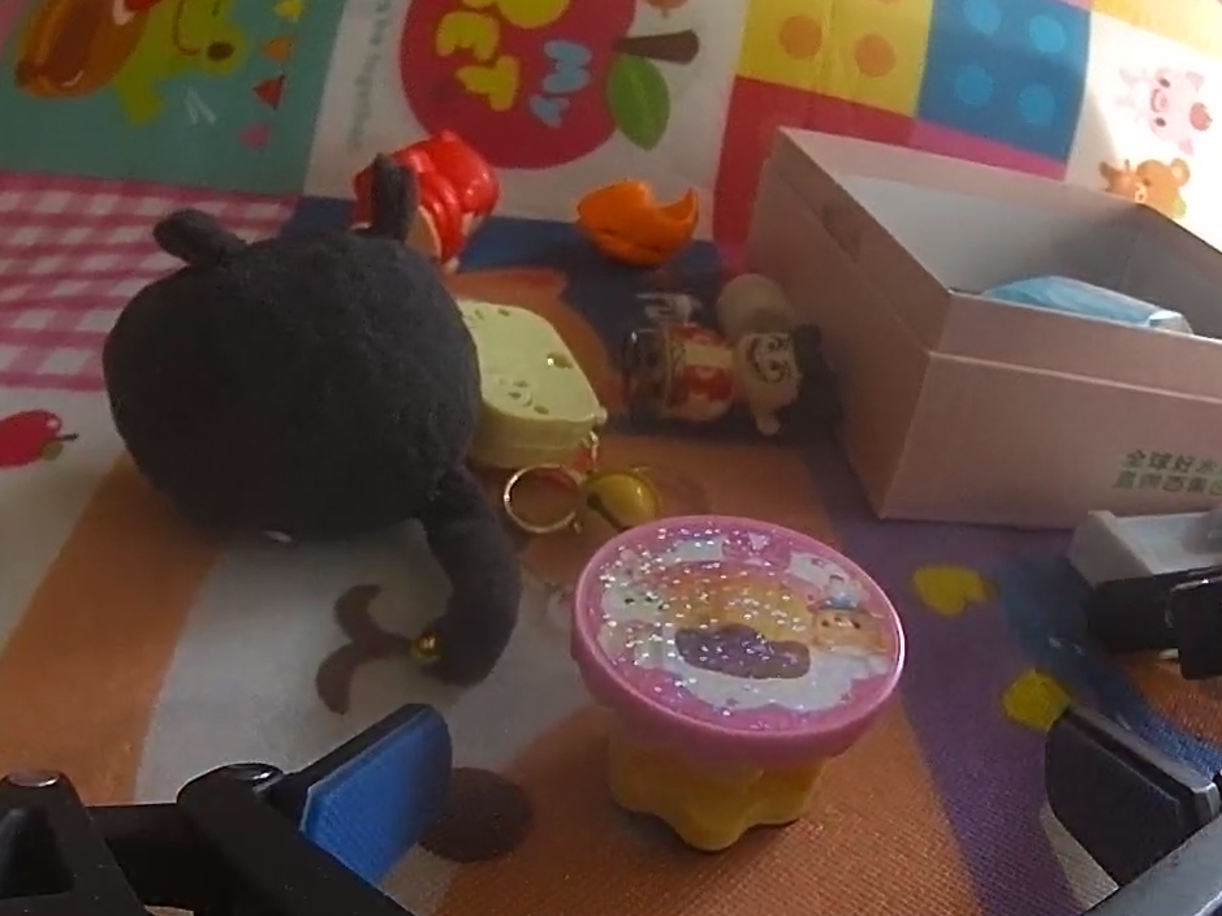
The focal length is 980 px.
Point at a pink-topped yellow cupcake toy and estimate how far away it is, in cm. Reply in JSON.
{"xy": [735, 675], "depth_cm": 14.6}
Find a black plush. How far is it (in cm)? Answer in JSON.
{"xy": [299, 389], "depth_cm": 18.3}
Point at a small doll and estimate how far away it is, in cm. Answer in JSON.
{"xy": [729, 370], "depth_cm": 28.8}
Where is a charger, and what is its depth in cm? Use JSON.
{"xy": [1171, 539], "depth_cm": 27.1}
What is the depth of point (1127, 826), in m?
0.11
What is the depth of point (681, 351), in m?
0.28
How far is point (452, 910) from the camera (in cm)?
14.4
